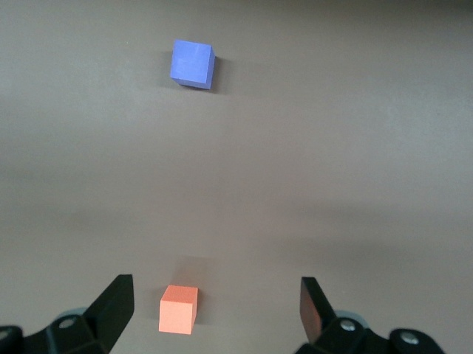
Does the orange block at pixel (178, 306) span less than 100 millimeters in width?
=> Yes.
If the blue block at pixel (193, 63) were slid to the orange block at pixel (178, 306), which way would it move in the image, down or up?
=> down
